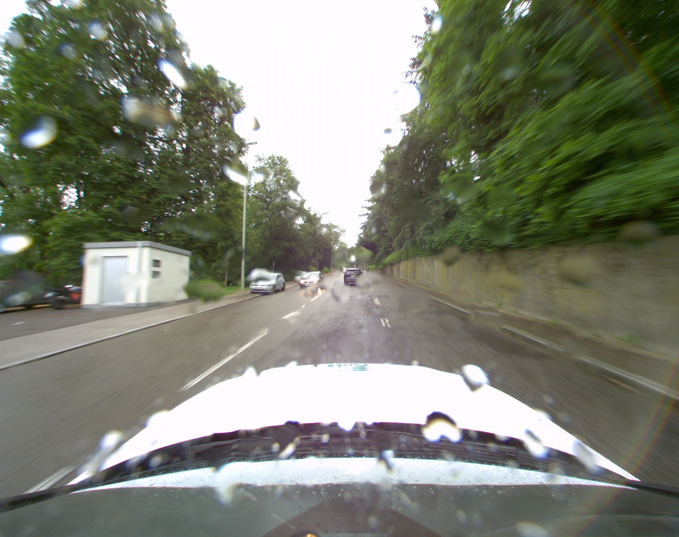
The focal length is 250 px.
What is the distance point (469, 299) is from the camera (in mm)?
11050

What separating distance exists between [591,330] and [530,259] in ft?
8.20

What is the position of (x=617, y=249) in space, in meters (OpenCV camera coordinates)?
(5.09, -0.33, 4.74)

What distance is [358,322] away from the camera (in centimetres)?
717

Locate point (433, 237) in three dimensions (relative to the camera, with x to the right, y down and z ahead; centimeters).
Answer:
(539, -178, 1537)

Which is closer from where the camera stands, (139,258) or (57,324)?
(57,324)

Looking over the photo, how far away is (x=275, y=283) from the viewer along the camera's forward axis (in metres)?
18.4

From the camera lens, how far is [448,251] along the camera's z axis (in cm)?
1232

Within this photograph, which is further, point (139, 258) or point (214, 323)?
point (139, 258)

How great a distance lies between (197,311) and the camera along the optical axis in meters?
10.6

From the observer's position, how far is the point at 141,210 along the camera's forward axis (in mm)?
19296

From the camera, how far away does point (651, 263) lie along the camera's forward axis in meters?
4.18

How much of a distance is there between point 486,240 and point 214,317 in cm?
991

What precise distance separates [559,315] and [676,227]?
2876 mm

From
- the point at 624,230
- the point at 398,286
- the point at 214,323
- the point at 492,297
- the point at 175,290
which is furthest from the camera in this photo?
the point at 398,286

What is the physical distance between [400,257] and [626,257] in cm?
2583

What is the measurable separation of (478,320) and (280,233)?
26277 millimetres

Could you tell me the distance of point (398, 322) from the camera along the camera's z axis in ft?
23.4

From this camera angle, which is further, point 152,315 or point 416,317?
point 152,315

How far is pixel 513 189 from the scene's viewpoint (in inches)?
245

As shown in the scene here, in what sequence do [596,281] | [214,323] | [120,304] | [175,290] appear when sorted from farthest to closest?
[175,290] > [120,304] > [214,323] > [596,281]

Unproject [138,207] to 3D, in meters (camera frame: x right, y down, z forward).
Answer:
(-13.94, -3.96, 17.23)

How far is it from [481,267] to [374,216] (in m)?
33.3
